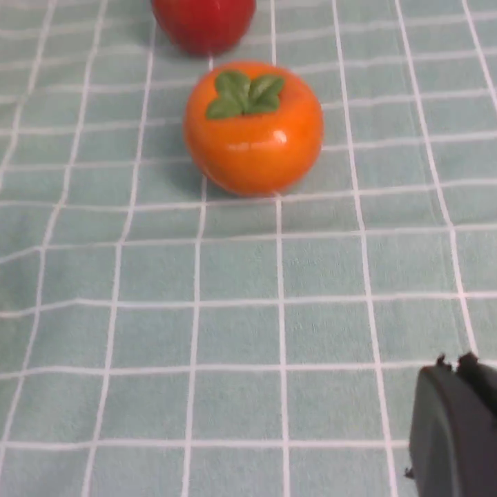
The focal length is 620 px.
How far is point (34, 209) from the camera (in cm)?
41.7
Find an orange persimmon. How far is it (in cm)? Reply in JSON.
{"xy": [253, 130], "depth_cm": 35.2}
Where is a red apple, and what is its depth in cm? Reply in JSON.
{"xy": [203, 24], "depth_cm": 44.7}
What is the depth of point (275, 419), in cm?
30.8
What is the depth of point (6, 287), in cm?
38.5
